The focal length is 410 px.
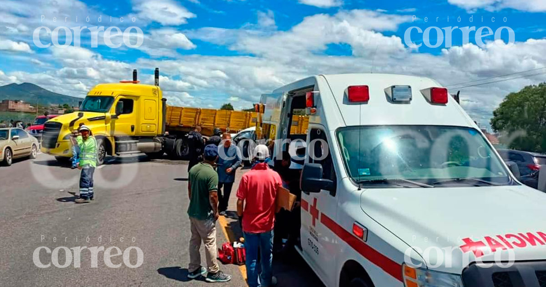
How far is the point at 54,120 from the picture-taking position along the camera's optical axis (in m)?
16.6

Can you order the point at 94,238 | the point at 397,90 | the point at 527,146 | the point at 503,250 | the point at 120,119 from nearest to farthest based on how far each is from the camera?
the point at 503,250, the point at 397,90, the point at 94,238, the point at 120,119, the point at 527,146

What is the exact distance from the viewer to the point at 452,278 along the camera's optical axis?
96.3 inches

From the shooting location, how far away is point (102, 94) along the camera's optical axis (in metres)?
18.0

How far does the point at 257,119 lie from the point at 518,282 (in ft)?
22.4

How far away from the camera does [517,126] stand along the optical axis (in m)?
35.7

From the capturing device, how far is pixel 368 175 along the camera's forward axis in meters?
3.77

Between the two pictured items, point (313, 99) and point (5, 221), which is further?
point (5, 221)

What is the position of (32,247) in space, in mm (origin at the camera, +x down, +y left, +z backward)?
(1552, 3605, -6125)

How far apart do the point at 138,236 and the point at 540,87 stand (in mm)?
42469

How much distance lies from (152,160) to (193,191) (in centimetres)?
1664

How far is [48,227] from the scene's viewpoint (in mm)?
7285

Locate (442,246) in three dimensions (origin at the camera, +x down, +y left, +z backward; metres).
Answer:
(0.64, -1.06, -2.56)

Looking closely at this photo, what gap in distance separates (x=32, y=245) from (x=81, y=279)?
182cm

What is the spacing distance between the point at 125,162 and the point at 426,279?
18.1 metres

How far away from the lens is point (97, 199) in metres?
10.0

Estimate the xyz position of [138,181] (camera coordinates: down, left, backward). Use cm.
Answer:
(123, 429, -1305)

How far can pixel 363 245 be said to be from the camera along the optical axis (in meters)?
3.12

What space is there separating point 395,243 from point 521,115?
130 feet

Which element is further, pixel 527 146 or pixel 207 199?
pixel 527 146

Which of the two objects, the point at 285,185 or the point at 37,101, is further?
the point at 37,101

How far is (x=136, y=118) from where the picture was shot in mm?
18656

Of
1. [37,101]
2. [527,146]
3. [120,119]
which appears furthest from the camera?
[37,101]
